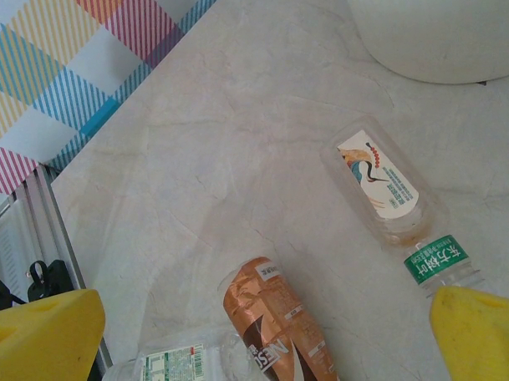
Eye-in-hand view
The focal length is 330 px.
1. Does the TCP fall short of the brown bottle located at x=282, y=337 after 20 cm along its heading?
Nope
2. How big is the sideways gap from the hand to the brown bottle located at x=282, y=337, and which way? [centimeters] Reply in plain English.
Something like 1.4 cm to the right.
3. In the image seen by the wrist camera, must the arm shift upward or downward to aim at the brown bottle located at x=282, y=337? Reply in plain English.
Shift down.
